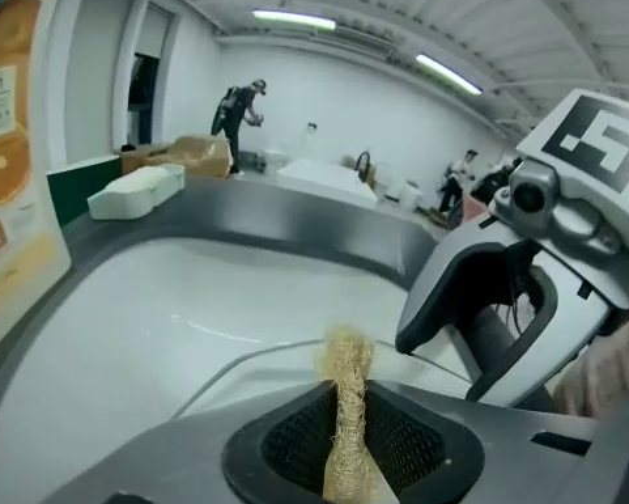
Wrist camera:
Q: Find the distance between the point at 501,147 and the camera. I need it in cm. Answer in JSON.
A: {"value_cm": 341.5}
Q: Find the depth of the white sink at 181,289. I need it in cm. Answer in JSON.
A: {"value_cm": 18.1}
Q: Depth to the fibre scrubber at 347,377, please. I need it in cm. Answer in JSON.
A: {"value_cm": 8.5}
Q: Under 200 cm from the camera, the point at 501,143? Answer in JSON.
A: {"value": false}
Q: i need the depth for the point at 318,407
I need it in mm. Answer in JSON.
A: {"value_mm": 73}
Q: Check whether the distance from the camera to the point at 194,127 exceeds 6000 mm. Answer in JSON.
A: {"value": false}
